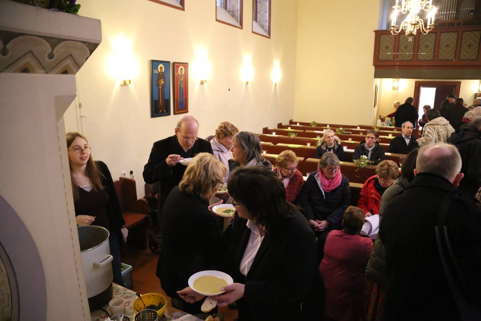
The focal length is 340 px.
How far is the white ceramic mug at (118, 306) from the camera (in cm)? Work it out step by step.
Opposite edges: (117, 297), (117, 315)
Physical size ≈ 9.0 cm
Size in the image = 315 - 297 = 18 px
Depth = focal length * physical size / size in the image = 340 * 9.0 / 18 = 170.0 cm
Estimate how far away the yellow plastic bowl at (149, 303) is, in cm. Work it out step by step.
Opposite edges: (132, 304), (166, 304)
Physical size ≈ 18.1 cm
Size in the image = 166 - 132 = 34 px
Depth = focal length * physical size / size in the image = 340 * 18.1 / 34 = 181.0 cm
